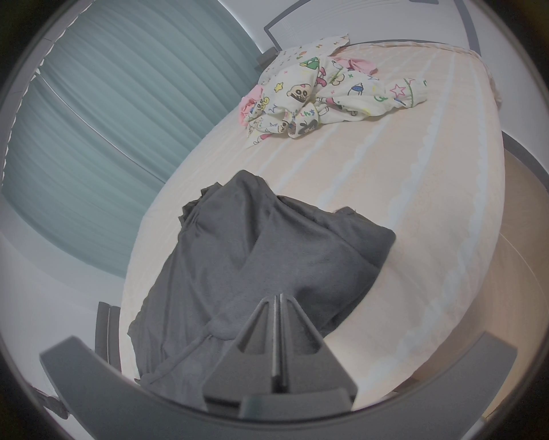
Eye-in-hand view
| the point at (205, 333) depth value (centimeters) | 15 |
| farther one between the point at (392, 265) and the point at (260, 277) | point at (260, 277) |
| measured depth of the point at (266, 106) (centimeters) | 27 |
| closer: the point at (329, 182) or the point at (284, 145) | point at (329, 182) |
